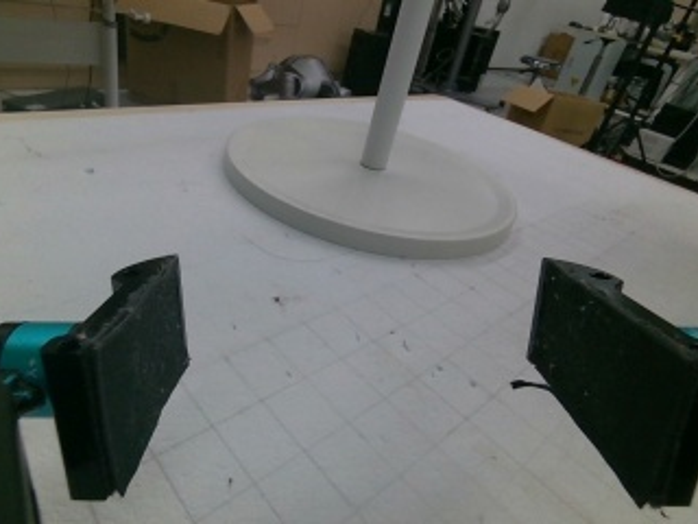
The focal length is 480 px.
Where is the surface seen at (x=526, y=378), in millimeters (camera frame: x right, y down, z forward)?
(75, 50, 207)

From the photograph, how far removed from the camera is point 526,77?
383.9 centimetres

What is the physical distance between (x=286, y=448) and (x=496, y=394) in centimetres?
9.1

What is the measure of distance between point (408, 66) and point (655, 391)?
0.908ft

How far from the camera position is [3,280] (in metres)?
0.181

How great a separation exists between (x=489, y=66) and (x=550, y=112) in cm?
162.9

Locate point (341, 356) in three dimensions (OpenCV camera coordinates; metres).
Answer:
(-0.003, 0.038, 0.192)

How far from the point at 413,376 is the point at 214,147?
23.8 centimetres

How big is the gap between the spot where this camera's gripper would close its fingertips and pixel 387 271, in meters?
0.141

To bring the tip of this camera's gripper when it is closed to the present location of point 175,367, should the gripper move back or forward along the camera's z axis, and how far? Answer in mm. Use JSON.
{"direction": "back", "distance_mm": 22}

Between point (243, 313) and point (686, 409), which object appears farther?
point (243, 313)

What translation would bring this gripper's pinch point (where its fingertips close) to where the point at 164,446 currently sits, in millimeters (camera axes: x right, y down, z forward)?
(-57, 49, 26)

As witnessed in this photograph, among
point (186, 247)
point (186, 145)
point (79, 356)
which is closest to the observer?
point (79, 356)

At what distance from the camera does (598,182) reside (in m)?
0.479

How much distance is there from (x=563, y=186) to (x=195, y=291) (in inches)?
14.29

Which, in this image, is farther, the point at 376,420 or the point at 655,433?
the point at 376,420

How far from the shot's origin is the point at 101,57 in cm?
167.7

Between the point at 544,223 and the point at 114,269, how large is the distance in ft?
0.965

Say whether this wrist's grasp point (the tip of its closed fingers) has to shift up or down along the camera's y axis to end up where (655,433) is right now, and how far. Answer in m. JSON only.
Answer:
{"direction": "down", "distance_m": 0.017}

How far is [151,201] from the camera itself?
26.0 cm

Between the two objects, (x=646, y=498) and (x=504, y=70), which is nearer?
(x=646, y=498)

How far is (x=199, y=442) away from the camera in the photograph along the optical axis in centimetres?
14.4

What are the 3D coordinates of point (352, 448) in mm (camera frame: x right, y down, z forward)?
(1, 62, 156)

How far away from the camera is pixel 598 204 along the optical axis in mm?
424

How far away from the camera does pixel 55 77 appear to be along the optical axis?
1928 millimetres

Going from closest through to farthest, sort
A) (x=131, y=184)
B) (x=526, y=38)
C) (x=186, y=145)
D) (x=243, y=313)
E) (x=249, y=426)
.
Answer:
(x=249, y=426)
(x=243, y=313)
(x=131, y=184)
(x=186, y=145)
(x=526, y=38)

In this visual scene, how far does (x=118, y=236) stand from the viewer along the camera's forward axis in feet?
0.738
